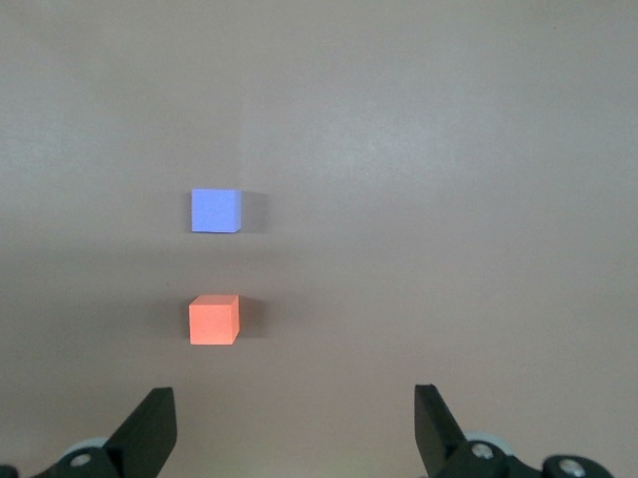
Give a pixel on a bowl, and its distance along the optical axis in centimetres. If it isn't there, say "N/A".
N/A
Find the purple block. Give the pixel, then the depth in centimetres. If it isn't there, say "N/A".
<215, 210>, 57.9 centimetres
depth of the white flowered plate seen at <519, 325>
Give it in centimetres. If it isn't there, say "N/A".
N/A
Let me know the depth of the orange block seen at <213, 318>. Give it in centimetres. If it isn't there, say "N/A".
59.2 centimetres
